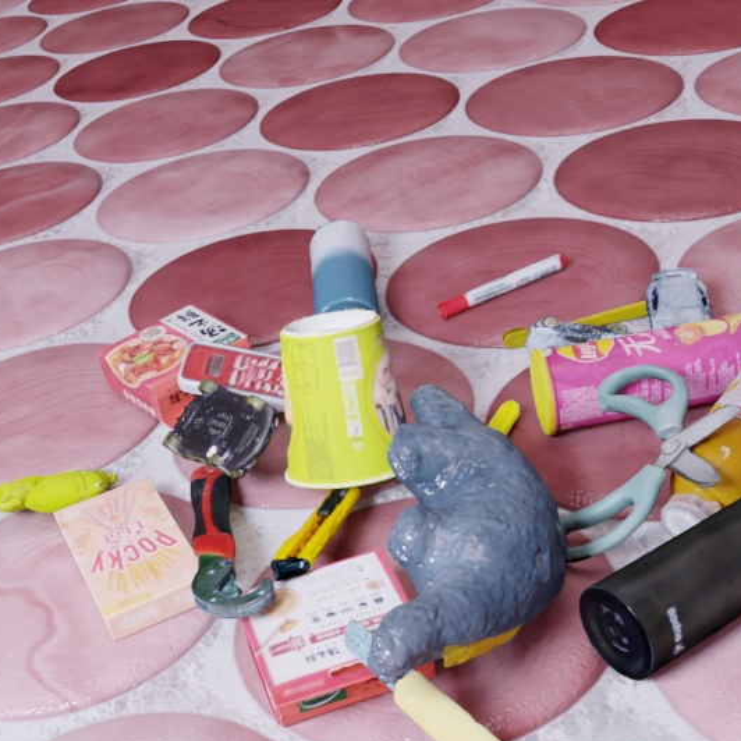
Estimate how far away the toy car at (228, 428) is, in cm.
107.0
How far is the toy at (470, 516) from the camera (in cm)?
88.1
